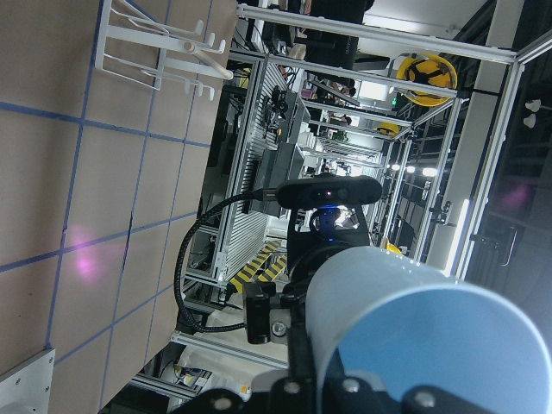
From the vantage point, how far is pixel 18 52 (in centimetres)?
53.9

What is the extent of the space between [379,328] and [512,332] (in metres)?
0.063

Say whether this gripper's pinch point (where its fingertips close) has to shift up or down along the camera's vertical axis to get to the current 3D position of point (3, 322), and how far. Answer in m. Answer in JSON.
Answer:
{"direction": "down", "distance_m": 0.123}

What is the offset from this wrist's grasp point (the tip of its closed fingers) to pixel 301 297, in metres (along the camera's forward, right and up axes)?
(0.067, 0.001, 0.007)

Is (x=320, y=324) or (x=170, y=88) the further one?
(x=170, y=88)

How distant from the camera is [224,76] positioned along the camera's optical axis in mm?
864

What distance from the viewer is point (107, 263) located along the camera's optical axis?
0.906 m

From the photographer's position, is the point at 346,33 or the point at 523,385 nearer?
the point at 523,385

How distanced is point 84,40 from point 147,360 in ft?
3.304

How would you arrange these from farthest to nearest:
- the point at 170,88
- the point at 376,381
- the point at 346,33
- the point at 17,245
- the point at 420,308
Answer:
the point at 346,33 > the point at 170,88 > the point at 17,245 > the point at 420,308 > the point at 376,381

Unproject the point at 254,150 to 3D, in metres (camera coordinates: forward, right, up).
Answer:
(2.119, -0.129, 0.308)

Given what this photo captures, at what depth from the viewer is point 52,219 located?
0.688 meters

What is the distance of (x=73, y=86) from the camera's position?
26.07 inches

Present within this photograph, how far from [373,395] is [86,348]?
95.6cm

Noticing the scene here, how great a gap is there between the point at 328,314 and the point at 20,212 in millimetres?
633

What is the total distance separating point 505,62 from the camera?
1.170 m

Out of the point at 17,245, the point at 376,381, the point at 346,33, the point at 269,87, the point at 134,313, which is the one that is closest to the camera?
the point at 376,381

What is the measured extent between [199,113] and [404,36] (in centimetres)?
65.9

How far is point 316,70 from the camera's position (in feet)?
5.955

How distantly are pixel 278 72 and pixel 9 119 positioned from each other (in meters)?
1.769

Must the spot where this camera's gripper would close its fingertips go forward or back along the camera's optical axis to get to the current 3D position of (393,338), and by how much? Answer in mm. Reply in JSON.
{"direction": "forward", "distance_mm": 28}

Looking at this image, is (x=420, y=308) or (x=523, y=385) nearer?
(x=523, y=385)

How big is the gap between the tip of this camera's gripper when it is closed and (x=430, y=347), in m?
0.056

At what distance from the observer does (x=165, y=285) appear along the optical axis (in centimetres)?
129.8

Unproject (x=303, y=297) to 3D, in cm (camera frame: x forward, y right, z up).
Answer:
(22.5, 1.4, -5.0)

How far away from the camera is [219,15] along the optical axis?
1.193 meters

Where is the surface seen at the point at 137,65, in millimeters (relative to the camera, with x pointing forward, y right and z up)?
(820, -289, 293)
